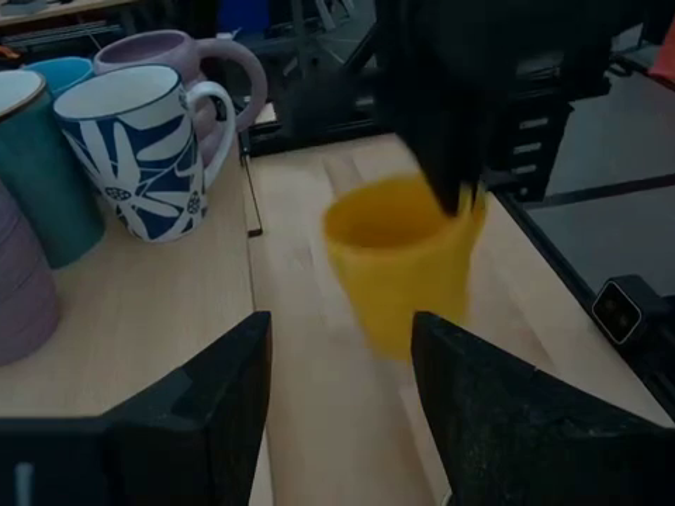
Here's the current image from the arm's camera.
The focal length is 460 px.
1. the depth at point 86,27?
265.2 centimeters.
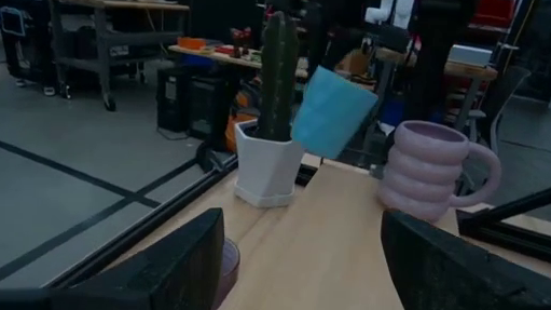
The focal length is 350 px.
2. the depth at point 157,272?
6.5 centimeters.
